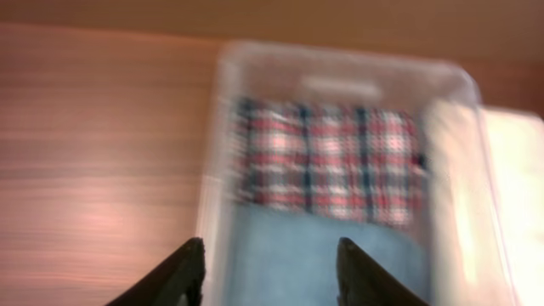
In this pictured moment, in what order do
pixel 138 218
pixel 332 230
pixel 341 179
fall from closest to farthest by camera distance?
1. pixel 332 230
2. pixel 341 179
3. pixel 138 218

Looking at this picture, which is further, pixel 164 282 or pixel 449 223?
pixel 449 223

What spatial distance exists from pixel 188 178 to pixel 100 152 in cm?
13.1

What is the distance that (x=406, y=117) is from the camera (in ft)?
1.16

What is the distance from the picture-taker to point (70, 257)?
13.39 inches

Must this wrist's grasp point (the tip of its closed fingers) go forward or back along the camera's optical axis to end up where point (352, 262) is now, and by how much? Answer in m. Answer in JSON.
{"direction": "back", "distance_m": 0.019}

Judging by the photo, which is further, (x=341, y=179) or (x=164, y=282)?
(x=341, y=179)

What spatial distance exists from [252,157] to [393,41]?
324mm

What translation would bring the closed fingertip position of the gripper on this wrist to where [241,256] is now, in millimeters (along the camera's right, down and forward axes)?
(-32, 74, 193)

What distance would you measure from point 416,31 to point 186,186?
426 millimetres

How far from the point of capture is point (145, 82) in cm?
43.0

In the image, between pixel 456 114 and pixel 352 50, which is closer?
pixel 456 114

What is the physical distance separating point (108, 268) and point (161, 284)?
348 mm

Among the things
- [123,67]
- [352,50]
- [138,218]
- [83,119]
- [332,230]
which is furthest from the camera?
[352,50]

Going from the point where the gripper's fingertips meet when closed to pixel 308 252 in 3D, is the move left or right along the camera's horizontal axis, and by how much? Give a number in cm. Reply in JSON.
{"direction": "right", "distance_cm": 3.9}

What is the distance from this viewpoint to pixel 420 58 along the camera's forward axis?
493 millimetres

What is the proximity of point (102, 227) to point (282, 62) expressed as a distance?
0.31 m

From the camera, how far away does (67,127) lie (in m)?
0.40

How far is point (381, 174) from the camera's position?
0.34 metres

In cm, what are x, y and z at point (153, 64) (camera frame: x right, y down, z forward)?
(-19.2, -14.4, 44.2)

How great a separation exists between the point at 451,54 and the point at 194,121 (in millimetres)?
458

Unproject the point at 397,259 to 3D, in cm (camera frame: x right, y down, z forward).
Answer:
(13.6, 11.6, 30.0)

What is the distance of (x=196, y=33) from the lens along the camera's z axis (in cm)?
45.9

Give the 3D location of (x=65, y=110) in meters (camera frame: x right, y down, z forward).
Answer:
(-0.307, -0.064, 0.405)

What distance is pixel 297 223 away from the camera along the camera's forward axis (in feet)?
0.99

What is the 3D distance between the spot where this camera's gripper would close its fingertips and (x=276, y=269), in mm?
208

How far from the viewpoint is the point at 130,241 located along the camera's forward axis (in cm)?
35.1
